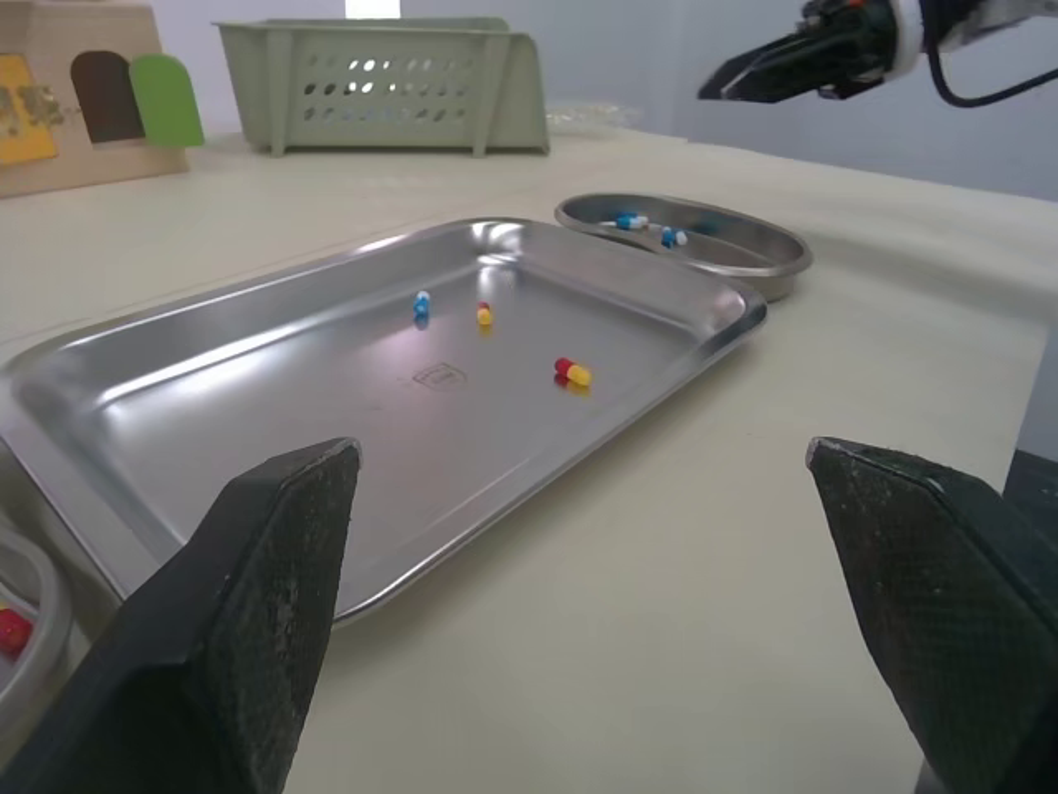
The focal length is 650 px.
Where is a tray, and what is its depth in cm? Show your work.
Location: (141, 412)
Edges: (64, 519), (765, 309)
Size in the image = sqrt((765 - 64)**2 + (519 - 309)**2) = 732 px
Physical size ~ 29.1 cm
Distance = focal length * physical size / size in the image = 650 * 29.1 / 732 = 25.8 cm
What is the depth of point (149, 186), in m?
0.551
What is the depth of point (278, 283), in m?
0.327
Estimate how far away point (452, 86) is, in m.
0.642
